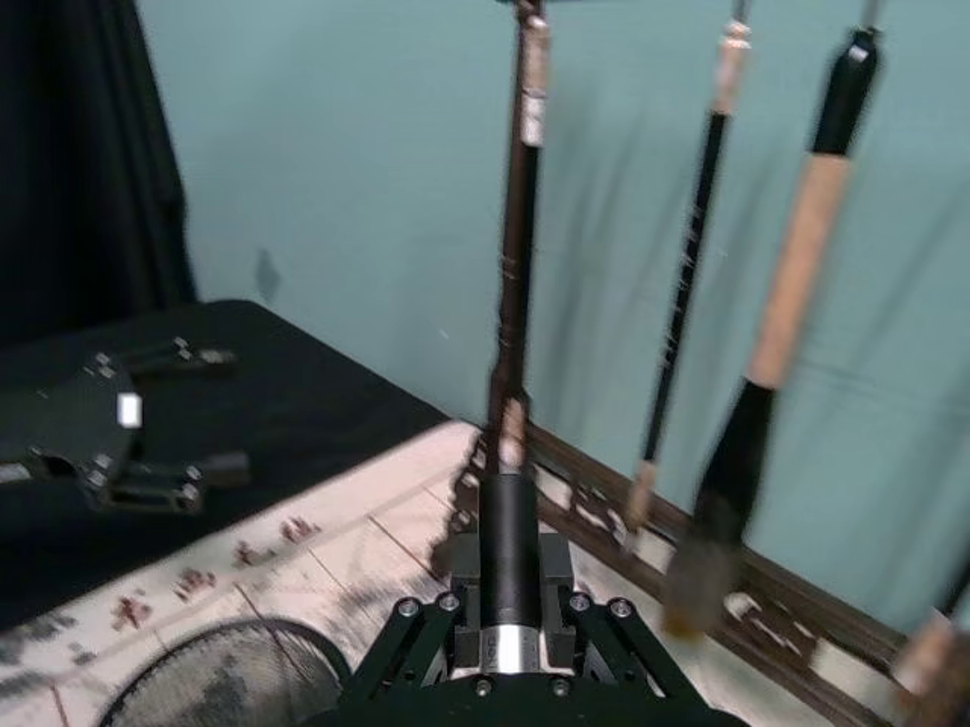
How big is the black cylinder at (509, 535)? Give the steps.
Actual size ≈ 3.9 cm
Endpoints: (508, 473), (511, 623)
Size in pixels = √((511 − 508)² + (623 − 473)²) = 150 px
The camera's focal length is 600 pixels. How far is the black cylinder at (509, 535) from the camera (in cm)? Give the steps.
Distance from the camera = focal length × actual size / size in pixels = 600 × 3.9 / 150 = 15.6 cm
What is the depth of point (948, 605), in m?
0.203
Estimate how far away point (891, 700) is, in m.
0.228
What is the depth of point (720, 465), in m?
0.237
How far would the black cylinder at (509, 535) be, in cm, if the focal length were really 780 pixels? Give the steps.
Distance from the camera = focal length × actual size / size in pixels = 780 × 3.9 / 150 = 20.3 cm
